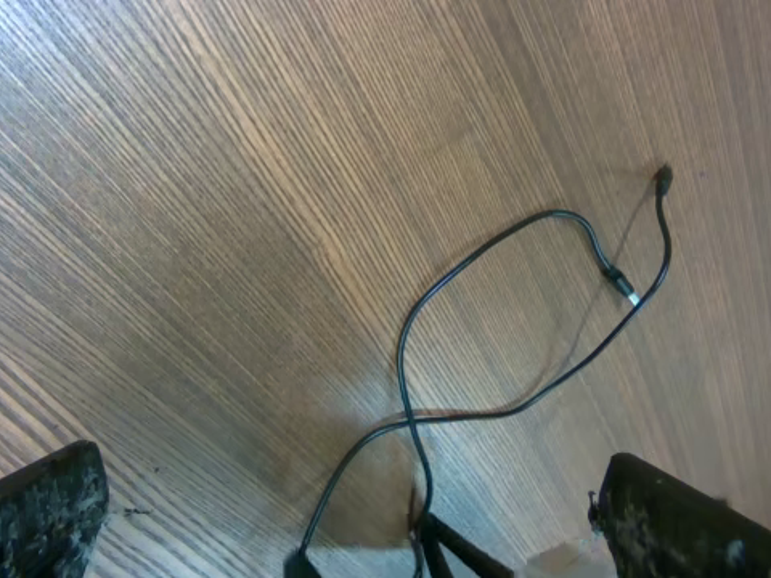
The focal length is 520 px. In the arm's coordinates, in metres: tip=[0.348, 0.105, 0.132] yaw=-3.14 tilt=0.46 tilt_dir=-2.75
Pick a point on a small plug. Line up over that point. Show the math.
Small plug: at (614, 273)
Going straight down, the gripper lands at: (215, 278)
Error right in the picture ≈ 0.247 m
Error up in the picture ≈ -0.022 m
Picture right, in the arm's axes = (cos(yaw), sin(yaw)) = (cos(-3.14), sin(-3.14)) = (-1.000, -0.002)
Picture up, in the arm's axes = (-sin(yaw), cos(yaw)) = (0.002, -1.000)
Move = error right · picture right + error up · picture up = 0.247 · (-1.000, -0.002) + (-0.022) · (0.002, -1.000) = (-0.247, 0.022) m
Target = tip + move = (0.348, 0.105) + (-0.247, 0.022) = (0.101, 0.127) m
Length of the move = √((-0.247)² + 0.022²) = 0.248 m
Lined up before moving (within 0.02 m)? 0.248 ≥ 0.02, so no
